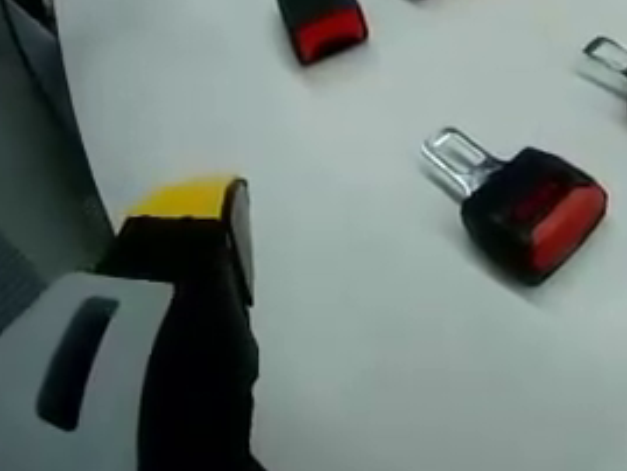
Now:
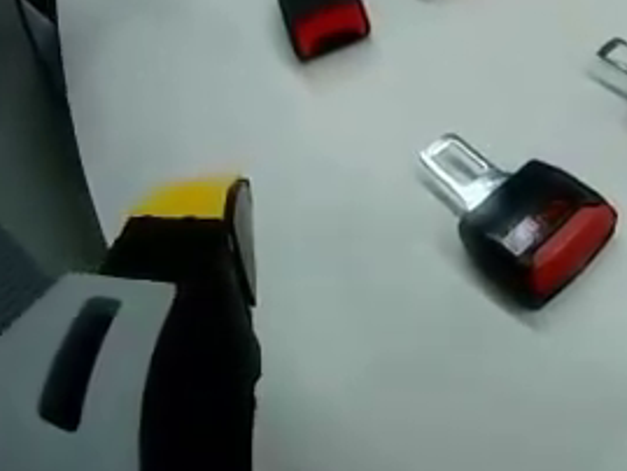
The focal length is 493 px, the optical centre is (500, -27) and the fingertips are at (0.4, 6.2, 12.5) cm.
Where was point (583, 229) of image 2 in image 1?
[577, 209]
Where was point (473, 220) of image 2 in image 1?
[473, 205]
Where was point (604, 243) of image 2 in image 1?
[597, 221]
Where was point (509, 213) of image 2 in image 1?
[507, 197]
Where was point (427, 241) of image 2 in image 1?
[429, 226]
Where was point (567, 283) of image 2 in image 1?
[564, 260]
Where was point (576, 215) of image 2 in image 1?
[570, 196]
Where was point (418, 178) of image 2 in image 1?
[419, 169]
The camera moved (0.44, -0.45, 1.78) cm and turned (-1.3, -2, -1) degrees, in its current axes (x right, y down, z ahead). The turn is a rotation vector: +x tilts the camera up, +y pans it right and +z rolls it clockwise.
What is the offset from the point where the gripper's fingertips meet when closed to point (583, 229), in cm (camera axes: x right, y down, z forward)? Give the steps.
Match in image 1: (577, 209)
Lens distortion: too large to triangulate
Depth: about 17.2 cm
Right of the camera: about 3.3 cm
Down from the camera: about 10.0 cm
From the fingertips = (right, down, depth) - fingertips = (3.3, 10.0, 17.2) - (0.4, 6.2, 12.5) = (2.9, 3.8, 4.7) cm
Between the fingers? no
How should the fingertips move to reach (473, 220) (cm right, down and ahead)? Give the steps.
Match in image 1: (473, 205)
Lens distortion: too large to triangulate
Depth: about 17.9 cm
Right of the camera: about -1.1 cm
Down from the camera: about 9.9 cm
From the fingertips = (right, down, depth) - fingertips = (-1.1, 9.9, 17.9) - (0.4, 6.2, 12.5) = (-1.5, 3.7, 5.4) cm
Between the fingers? no
